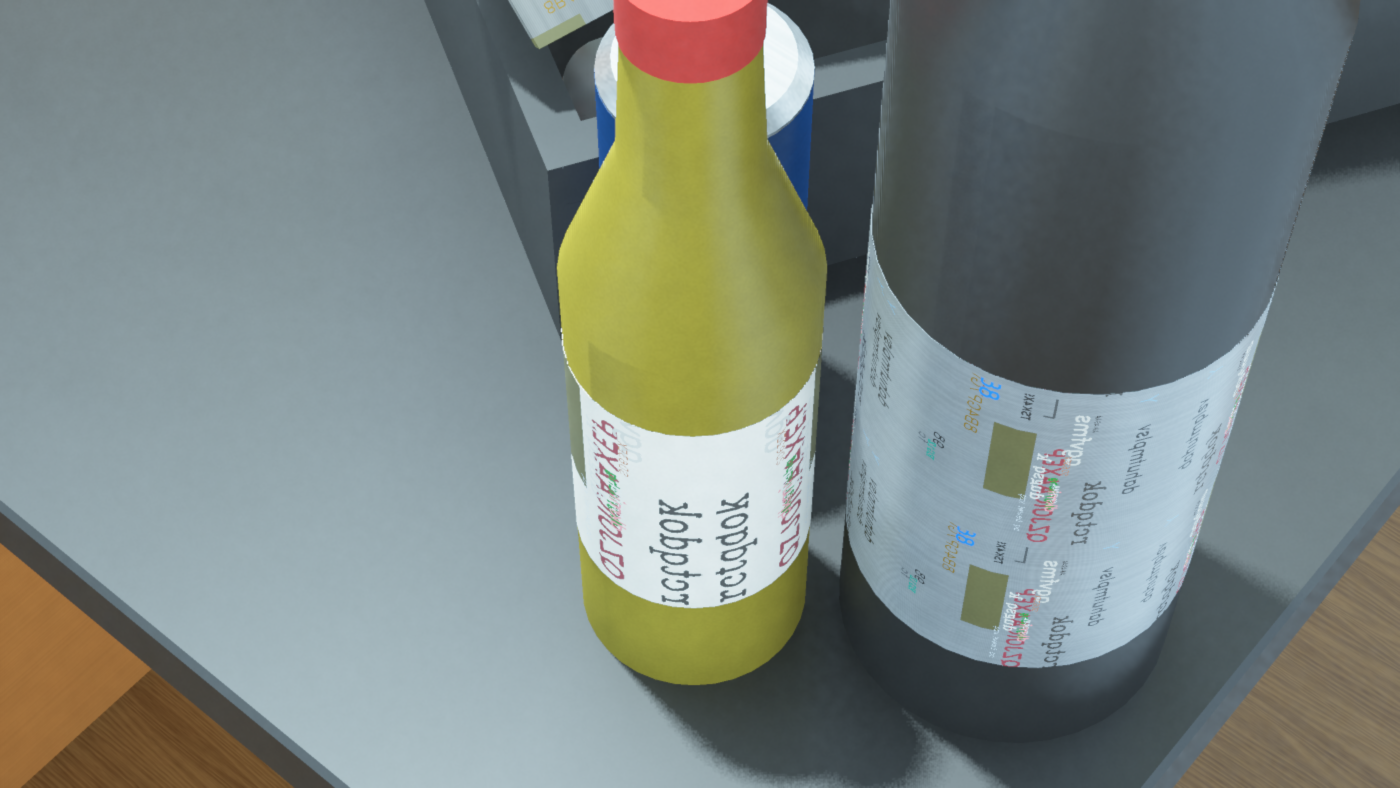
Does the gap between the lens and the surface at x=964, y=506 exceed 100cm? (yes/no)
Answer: No.
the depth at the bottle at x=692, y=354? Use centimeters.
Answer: Approximately 52.0cm.
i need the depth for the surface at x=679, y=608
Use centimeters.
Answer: Approximately 60.5cm.
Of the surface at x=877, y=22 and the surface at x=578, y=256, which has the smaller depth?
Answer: The surface at x=578, y=256.
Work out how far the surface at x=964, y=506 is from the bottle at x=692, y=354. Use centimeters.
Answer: Approximately 7.4cm.
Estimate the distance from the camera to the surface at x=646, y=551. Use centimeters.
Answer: Approximately 58.6cm.
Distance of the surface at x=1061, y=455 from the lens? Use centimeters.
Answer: Approximately 51.9cm.
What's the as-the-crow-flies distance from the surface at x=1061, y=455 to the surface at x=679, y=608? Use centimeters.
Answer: Approximately 12.5cm.
